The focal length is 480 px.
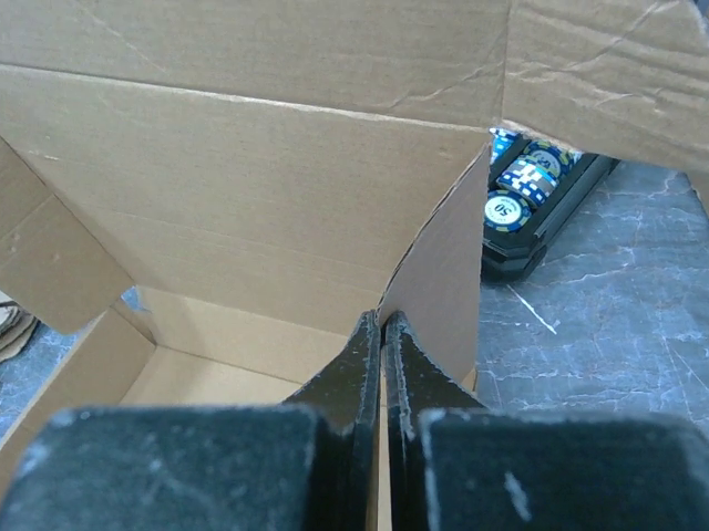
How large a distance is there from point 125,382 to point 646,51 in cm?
38.2

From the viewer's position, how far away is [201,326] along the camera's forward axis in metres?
0.344

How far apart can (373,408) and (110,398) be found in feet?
1.132

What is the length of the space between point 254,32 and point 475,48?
0.065m

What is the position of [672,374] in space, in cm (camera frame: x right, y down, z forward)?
(21.7, 7.4, 30.9)

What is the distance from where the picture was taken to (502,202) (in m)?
0.353

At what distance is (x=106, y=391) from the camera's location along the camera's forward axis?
0.360 m

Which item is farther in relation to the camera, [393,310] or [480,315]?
[480,315]

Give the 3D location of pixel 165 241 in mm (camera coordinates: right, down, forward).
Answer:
(-104, -13, 273)

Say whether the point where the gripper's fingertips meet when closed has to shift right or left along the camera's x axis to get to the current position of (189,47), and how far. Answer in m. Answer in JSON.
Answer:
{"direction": "left", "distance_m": 0.061}

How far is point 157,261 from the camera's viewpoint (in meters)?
0.296

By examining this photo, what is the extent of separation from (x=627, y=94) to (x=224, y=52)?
117 millimetres

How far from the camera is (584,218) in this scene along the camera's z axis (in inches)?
15.55

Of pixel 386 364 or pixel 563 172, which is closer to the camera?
pixel 386 364

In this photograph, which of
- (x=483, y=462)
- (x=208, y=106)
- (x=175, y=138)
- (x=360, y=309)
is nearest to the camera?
(x=483, y=462)

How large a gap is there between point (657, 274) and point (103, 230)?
0.388 metres

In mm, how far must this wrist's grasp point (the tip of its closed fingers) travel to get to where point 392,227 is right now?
50

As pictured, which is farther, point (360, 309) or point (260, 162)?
point (360, 309)

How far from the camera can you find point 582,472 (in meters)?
0.030

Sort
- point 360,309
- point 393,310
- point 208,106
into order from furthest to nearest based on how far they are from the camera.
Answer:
point 360,309, point 208,106, point 393,310

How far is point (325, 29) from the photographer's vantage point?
131 millimetres

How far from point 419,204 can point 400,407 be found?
0.105 metres

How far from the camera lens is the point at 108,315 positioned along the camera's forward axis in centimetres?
34.8

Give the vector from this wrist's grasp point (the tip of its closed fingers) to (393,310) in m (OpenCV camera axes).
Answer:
(0.002, -0.004, -0.012)

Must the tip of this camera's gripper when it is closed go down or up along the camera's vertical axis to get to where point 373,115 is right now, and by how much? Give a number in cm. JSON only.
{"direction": "up", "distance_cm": 6.4}

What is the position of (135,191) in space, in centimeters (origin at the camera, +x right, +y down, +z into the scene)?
(-10.7, -3.6, 24.4)

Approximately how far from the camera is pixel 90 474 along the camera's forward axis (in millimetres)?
33
